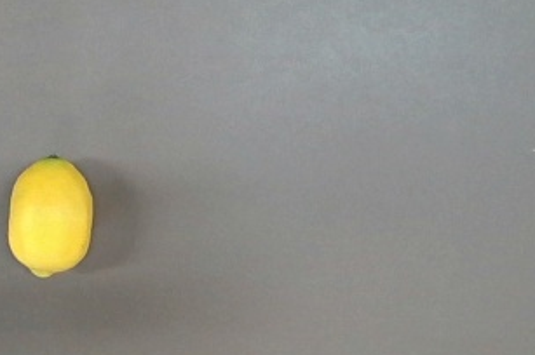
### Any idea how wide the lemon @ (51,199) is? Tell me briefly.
Probably around 0.060 m.

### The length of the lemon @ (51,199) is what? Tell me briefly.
Estimated 0.088 m.

